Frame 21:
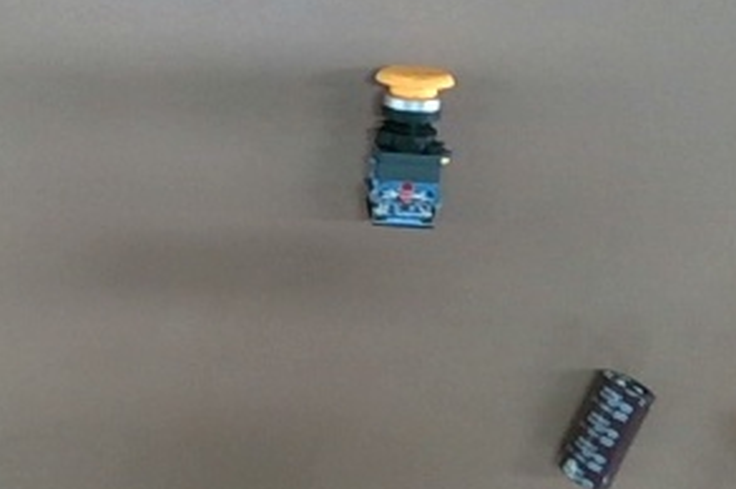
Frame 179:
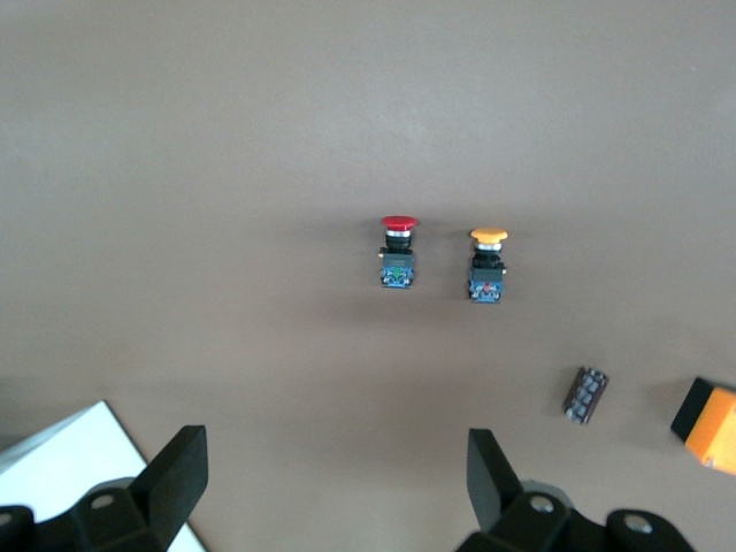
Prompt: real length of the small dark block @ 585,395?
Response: about 6.7 centimeters

